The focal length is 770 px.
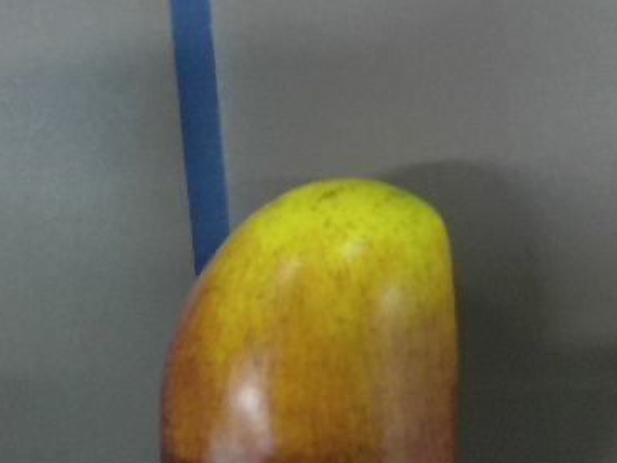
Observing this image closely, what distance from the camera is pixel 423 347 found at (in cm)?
14.4

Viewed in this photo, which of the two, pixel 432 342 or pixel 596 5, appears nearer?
pixel 432 342

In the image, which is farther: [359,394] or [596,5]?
[596,5]

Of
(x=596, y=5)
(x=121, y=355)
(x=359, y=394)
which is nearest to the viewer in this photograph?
(x=359, y=394)

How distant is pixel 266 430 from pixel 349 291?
2.9cm

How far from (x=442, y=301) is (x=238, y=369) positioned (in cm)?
4.1

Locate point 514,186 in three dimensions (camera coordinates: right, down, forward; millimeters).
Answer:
(46, -10, 178)

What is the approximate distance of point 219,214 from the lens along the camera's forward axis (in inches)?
7.35

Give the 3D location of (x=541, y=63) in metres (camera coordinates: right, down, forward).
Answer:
(0.051, -0.037, 0.174)

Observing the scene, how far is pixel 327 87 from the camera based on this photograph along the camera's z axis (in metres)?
0.18

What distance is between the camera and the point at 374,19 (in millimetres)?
176

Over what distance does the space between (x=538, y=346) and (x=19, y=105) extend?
0.14m

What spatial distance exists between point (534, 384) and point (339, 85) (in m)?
0.08

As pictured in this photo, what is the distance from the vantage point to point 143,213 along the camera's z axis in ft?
0.62

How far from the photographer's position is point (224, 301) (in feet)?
0.47

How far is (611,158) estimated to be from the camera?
17.5cm

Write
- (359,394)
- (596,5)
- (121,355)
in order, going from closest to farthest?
(359,394), (596,5), (121,355)

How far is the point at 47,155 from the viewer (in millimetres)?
189

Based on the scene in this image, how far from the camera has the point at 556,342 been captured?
0.599 ft

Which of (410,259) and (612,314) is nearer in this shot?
(410,259)

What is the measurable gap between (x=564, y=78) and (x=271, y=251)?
0.08 metres

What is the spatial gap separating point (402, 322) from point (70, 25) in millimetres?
109

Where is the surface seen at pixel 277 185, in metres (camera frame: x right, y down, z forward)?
(-0.007, -0.011, 0.184)
